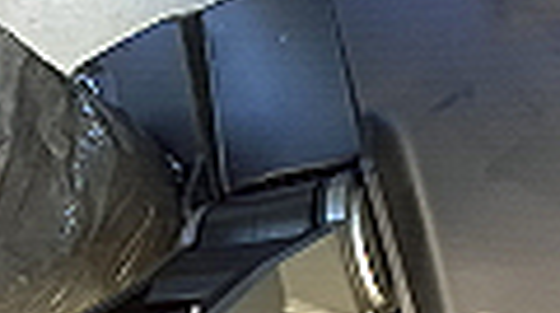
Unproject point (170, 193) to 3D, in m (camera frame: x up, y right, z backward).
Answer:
(-0.038, -0.112, -0.431)

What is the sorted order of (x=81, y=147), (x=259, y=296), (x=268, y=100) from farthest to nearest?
(x=268, y=100) > (x=81, y=147) > (x=259, y=296)

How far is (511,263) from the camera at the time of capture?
358mm

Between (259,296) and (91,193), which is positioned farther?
(91,193)

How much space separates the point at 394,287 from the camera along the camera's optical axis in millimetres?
358

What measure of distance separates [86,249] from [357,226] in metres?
0.21

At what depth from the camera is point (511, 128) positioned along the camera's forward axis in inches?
14.30

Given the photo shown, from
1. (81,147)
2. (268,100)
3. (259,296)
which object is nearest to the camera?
(259,296)

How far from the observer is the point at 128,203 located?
1.204ft

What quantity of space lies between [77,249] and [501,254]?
13.54 inches

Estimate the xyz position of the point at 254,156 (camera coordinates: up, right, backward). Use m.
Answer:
(0.000, -0.030, -0.484)

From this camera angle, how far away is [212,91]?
0.51m

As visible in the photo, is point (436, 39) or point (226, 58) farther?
point (226, 58)

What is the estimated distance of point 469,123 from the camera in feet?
1.23

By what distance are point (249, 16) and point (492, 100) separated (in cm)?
28.9

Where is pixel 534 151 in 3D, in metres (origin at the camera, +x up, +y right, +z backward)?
(0.004, 0.214, -0.357)

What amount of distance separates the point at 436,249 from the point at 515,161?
101 millimetres

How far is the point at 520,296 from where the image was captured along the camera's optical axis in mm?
354

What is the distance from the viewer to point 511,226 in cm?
36.0

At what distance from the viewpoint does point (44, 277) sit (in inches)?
12.25

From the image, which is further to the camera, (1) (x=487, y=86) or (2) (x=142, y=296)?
(1) (x=487, y=86)

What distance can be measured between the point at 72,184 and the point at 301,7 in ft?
1.00

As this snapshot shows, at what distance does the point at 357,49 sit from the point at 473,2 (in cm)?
10.8
